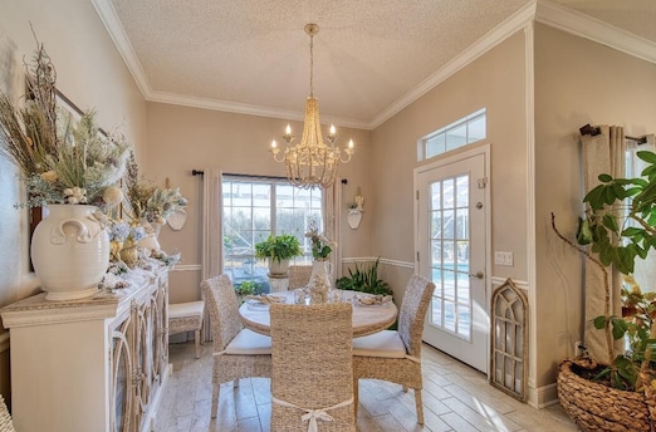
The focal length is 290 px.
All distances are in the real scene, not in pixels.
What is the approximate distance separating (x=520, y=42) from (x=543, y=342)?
2387 millimetres

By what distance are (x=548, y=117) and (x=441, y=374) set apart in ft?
7.82

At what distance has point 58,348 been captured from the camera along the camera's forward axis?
1.03 m

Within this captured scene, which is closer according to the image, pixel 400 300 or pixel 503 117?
pixel 503 117

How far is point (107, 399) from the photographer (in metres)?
1.08

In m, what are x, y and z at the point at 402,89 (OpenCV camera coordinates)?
(0.89, -1.51, 3.67)

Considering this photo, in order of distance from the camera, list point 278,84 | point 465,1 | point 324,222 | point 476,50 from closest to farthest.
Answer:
point 465,1 → point 476,50 → point 278,84 → point 324,222

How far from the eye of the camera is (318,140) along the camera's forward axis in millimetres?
2415

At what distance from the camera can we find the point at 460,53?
297 cm

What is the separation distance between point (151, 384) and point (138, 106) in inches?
113

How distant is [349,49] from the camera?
9.24 ft

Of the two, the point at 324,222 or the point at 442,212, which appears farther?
the point at 324,222

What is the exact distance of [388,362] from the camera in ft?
6.60

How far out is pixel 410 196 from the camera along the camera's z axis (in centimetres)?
380

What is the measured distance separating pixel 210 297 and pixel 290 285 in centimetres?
101

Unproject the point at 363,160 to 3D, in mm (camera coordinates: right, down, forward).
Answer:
(541, -859, 4675)

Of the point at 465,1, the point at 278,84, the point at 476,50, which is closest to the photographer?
the point at 465,1

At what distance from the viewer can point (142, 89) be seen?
3.32m

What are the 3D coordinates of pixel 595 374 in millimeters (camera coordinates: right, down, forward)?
(1988, 1199, 2260)

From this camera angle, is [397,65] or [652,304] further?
[397,65]

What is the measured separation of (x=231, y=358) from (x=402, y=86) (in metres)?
3.36

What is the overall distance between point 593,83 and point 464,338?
2.52 metres

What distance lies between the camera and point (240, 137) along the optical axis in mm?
3946
